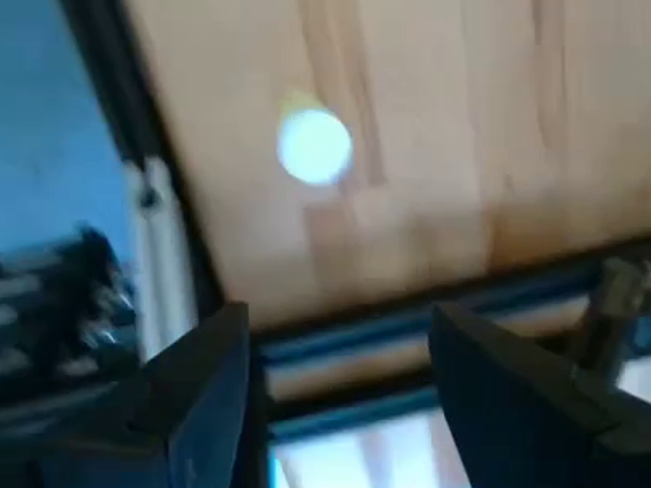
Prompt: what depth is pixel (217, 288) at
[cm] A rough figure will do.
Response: 29 cm

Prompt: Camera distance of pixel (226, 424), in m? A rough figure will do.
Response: 0.08 m

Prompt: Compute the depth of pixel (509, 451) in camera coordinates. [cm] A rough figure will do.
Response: 8 cm

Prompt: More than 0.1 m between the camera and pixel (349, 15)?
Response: yes

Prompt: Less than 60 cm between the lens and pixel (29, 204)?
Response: no

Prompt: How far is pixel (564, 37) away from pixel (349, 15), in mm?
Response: 104 mm

